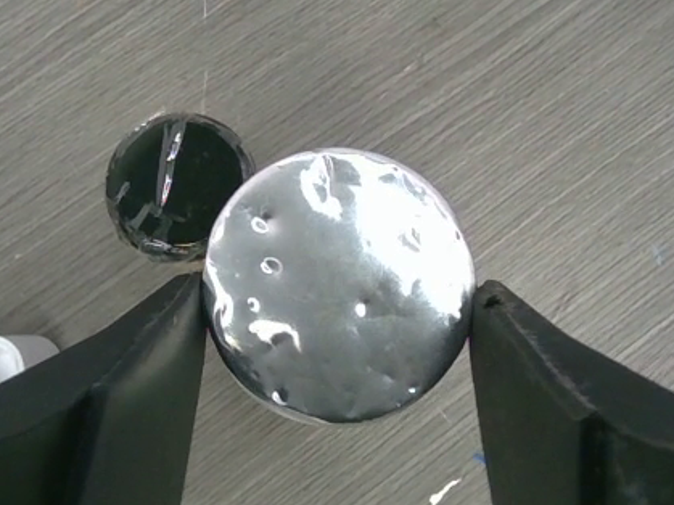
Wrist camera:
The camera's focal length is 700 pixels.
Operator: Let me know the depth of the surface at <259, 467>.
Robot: around 28.4 centimetres
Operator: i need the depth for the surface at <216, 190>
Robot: around 18.7 centimetres
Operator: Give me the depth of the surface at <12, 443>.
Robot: around 6.5 centimetres
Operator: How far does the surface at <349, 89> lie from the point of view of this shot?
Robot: around 30.0 centimetres
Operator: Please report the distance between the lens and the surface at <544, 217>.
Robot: around 29.7 centimetres
